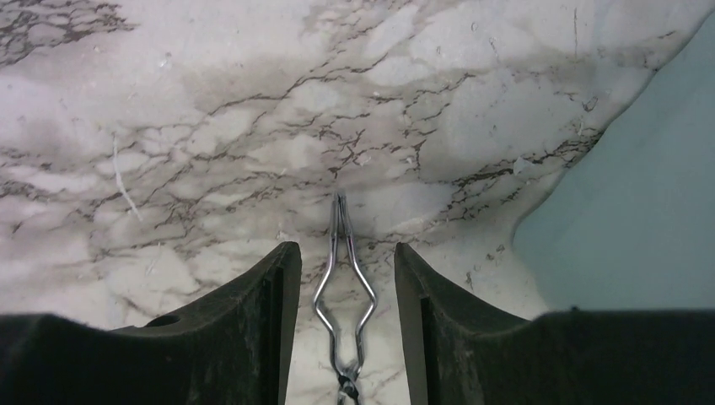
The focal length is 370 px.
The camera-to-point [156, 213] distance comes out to 17.8cm.
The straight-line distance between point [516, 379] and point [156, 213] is 18.1cm.
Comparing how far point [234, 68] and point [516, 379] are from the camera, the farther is point [234, 68].
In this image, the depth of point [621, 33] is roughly 16.8cm.
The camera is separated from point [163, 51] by 15.8cm.
